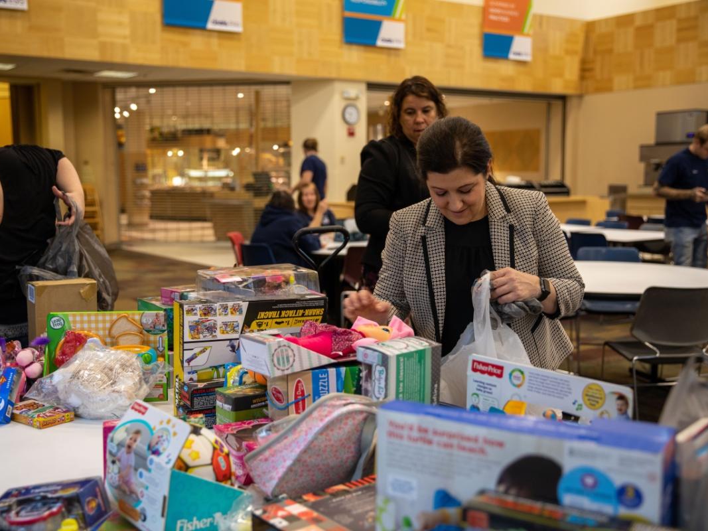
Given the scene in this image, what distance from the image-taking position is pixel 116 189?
1279 cm

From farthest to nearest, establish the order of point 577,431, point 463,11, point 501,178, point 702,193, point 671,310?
point 501,178 → point 463,11 → point 702,193 → point 671,310 → point 577,431

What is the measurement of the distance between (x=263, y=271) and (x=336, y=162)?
9476 mm

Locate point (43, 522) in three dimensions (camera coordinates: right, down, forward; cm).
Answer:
(-51, 42, 123)

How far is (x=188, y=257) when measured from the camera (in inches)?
465

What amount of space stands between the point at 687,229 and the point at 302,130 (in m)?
6.51

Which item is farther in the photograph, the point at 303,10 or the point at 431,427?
the point at 303,10

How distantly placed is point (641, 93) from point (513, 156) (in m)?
2.87

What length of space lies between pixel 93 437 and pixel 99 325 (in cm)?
50

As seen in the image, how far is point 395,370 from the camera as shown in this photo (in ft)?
4.65

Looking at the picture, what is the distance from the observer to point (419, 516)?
1.03m

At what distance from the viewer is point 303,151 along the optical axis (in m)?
11.3

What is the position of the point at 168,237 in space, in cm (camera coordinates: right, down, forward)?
(-339, -50, 1382)

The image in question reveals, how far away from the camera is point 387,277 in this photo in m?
2.21

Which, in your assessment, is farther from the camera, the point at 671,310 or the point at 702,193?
the point at 702,193

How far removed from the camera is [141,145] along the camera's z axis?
519 inches

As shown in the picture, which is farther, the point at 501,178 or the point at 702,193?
the point at 501,178

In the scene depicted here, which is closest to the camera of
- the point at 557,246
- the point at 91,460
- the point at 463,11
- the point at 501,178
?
the point at 91,460

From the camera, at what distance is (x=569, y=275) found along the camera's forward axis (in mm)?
2062

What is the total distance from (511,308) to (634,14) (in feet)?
44.6

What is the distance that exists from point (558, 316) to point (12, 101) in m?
11.9

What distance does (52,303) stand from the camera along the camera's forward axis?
234 centimetres

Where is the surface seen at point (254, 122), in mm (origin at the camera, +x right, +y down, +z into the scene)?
(-1698, -2439, 12942)
